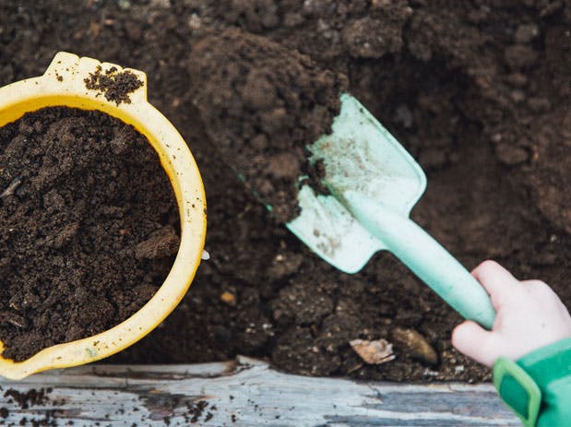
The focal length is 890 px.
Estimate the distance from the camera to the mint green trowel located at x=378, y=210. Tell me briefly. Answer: 0.502 m or so.
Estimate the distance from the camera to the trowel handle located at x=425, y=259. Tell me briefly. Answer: 0.478 m or so.
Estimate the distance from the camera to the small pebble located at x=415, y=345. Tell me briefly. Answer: 0.517 m or so.
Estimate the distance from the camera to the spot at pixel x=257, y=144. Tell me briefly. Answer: 0.493 m or so.
